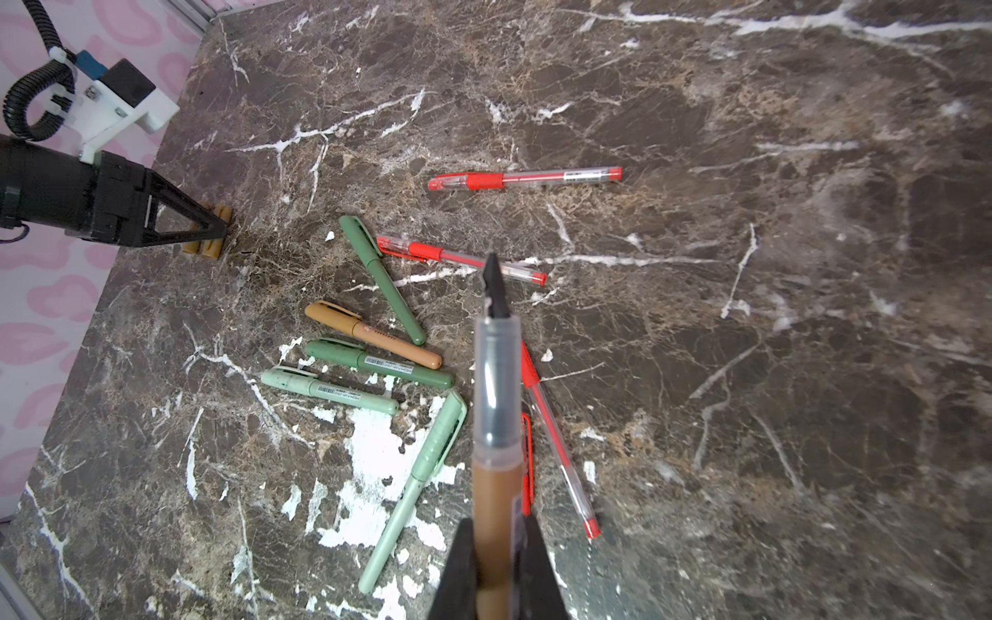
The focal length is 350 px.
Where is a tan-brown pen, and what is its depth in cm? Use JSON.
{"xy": [322, 311], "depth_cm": 29.4}
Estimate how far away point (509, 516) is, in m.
0.077
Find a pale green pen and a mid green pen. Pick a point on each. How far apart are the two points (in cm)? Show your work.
Pale green pen: at (284, 377), depth ≈ 29.2 cm
Mid green pen: at (449, 420), depth ≈ 23.2 cm
Difference across the image ≈ 14.7 cm
Depth difference = 29.2 - 23.2 = 6.0 cm
Total distance = √(difference across the image² + depth difference²) = √(14.7² + 6.0²) = 15.9 cm
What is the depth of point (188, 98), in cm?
48.4
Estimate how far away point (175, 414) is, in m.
0.350
